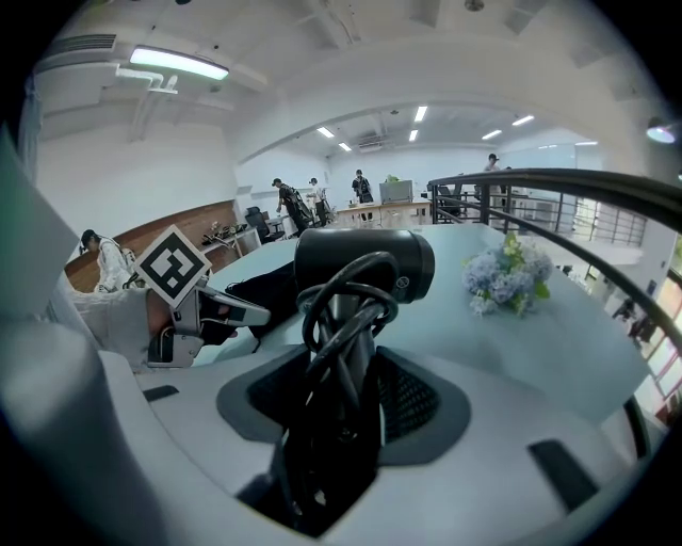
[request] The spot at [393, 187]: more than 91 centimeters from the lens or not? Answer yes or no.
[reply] Yes.
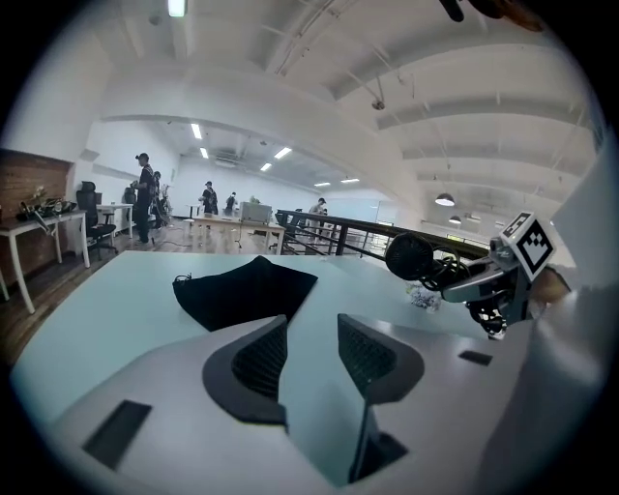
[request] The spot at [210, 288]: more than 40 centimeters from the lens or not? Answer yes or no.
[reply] No.
